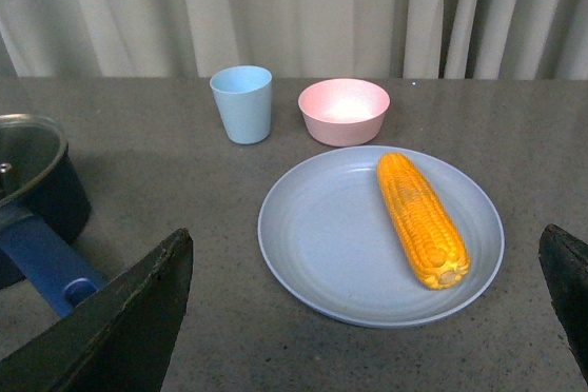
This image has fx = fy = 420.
### If you stretched a string from the corn at (433, 245) straight to the pot handle at (63, 278), how long would it be?
The straight-line distance between the corn at (433, 245) and the pot handle at (63, 278) is 265 millimeters.

### Work out how far the plate at (331, 247) is from the camera's viewpoint.
The camera's distance to the plate at (331, 247) comes out to 396 millimeters.

### In terms of depth, which comes first from the camera: the pot handle at (63, 278) or the corn at (433, 245)?
Comparing the pot handle at (63, 278) with the corn at (433, 245), the nearer to the camera is the pot handle.

